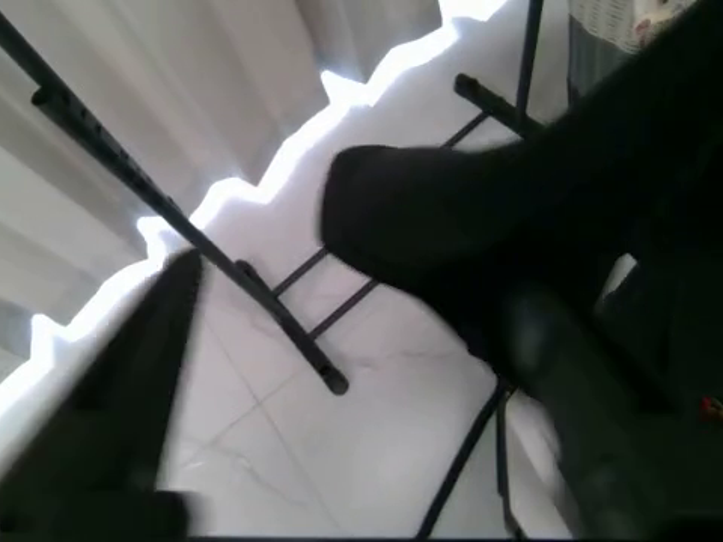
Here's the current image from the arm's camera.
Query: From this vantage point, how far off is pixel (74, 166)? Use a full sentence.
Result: The scene depth at pixel (74, 166) is 0.951 m.
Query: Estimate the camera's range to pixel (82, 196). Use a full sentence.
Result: In camera coordinates, pixel (82, 196) has a depth of 0.980 m.
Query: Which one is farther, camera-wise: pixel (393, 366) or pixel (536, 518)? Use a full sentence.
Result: Comparing pixel (393, 366) with pixel (536, 518), the object at greater depth is pixel (393, 366).
